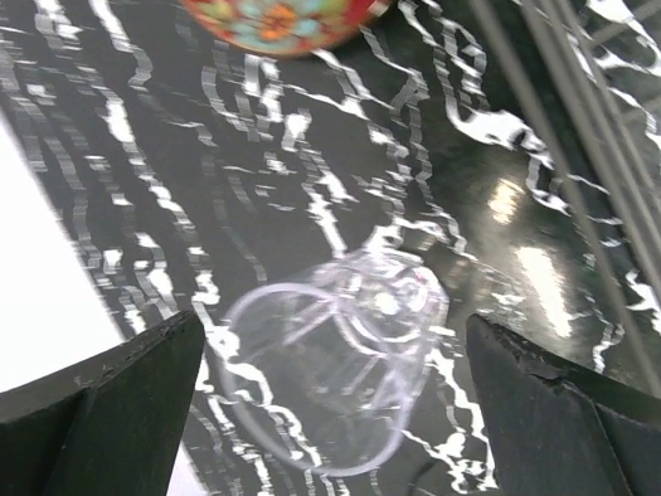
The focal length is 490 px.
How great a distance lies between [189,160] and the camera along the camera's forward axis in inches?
12.13

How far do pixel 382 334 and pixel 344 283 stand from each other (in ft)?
0.12

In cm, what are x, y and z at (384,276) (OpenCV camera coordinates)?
(2.9, 1.5, 26.2)

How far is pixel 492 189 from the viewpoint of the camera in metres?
0.23

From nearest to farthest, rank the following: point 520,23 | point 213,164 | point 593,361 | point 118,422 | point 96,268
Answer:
point 118,422, point 520,23, point 593,361, point 213,164, point 96,268

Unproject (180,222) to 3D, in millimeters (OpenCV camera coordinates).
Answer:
(-98, -17, 326)

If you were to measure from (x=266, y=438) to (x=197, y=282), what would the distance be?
0.12m

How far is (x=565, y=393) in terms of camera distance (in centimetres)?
8.5

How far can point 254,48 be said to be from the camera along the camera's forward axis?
24.3cm

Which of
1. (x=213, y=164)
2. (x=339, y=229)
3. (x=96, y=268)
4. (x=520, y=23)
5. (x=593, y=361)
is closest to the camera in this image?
(x=520, y=23)

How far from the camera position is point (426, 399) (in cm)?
27.3

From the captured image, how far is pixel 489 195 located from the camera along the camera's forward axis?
22.8cm

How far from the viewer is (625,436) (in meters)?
0.07

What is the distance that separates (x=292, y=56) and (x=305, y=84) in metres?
0.02

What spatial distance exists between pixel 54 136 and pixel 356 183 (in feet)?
0.80

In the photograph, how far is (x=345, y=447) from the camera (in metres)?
0.31

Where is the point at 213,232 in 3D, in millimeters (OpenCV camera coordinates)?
(-74, -10, 314)

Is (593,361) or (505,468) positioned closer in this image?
(505,468)

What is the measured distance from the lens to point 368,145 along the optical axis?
0.817 feet

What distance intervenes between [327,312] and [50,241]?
25.5cm

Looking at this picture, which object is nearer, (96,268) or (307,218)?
(307,218)

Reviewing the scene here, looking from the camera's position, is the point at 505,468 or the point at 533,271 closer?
the point at 505,468

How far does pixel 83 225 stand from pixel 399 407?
0.880ft
